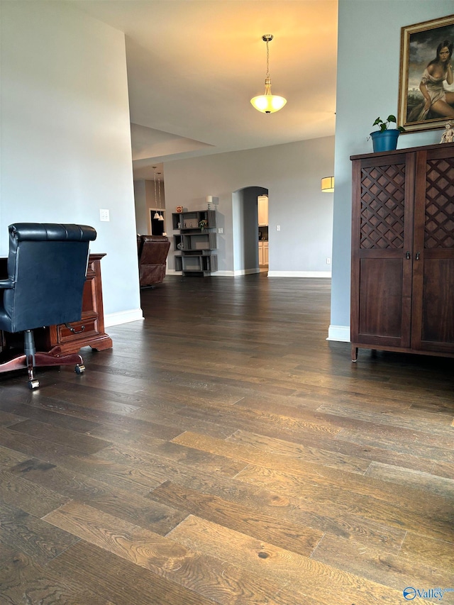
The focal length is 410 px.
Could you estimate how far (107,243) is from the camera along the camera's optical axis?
4164 millimetres

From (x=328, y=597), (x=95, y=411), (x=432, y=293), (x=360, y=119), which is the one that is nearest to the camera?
(x=328, y=597)

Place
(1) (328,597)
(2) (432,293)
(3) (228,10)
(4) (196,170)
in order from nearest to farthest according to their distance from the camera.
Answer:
1. (1) (328,597)
2. (2) (432,293)
3. (3) (228,10)
4. (4) (196,170)

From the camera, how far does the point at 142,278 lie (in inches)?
303

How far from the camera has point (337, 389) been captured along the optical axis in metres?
2.32

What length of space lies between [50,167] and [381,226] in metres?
2.76

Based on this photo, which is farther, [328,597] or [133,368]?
[133,368]

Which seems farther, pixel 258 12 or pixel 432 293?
pixel 258 12

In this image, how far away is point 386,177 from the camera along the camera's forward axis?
104 inches

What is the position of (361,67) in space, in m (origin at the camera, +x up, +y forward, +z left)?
(1.78, 3.12, -1.02)

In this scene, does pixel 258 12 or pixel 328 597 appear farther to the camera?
pixel 258 12

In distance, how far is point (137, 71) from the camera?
5141mm

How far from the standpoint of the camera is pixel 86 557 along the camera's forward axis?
3.57ft

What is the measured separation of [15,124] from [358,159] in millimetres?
2647

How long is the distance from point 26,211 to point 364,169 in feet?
8.62

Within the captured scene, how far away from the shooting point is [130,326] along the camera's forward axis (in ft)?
13.9

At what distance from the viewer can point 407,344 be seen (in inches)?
104

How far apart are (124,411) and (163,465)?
0.60 m

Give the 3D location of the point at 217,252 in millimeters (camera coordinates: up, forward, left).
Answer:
(1275, 10422, 242)

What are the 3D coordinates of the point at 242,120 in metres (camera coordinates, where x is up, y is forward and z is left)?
(3.24, 7.34, -0.27)

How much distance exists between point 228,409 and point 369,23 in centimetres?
299

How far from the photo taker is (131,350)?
332 cm

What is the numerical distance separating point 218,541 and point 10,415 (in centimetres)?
142
